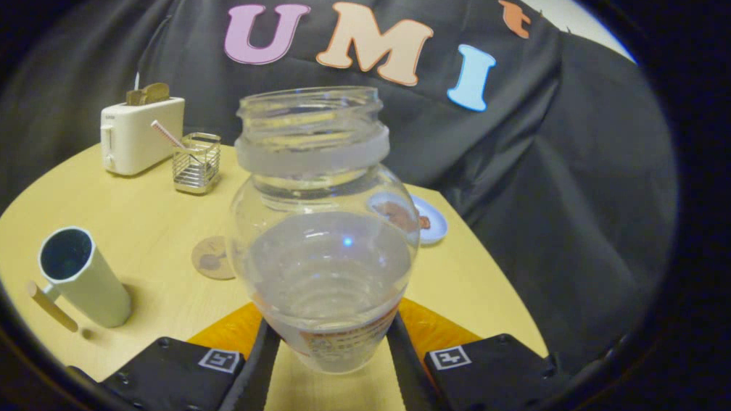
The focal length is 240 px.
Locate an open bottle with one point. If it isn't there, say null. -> (324,223)
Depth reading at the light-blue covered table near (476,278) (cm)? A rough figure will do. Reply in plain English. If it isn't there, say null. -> null
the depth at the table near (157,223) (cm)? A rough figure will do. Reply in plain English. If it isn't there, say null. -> The camera is 25 centimeters from the table near (157,223).
